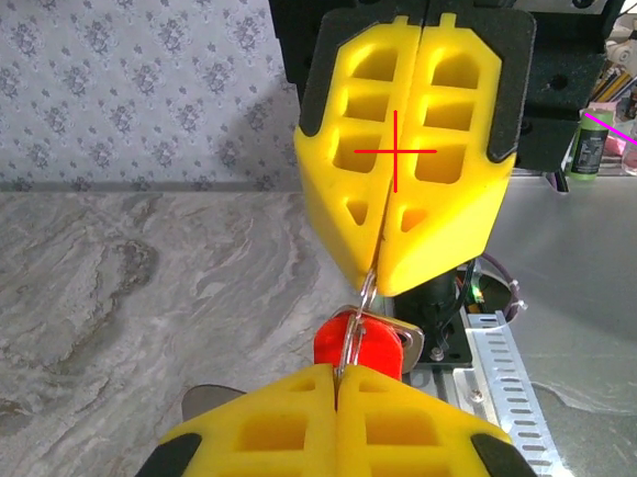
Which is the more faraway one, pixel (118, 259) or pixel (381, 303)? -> pixel (118, 259)
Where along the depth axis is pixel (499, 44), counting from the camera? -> 9.9 cm
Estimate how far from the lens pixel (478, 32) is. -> 10.1 cm
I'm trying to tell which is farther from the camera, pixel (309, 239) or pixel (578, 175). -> pixel (578, 175)
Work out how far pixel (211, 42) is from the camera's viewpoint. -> 65.2 cm
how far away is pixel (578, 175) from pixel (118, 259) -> 71.0 cm
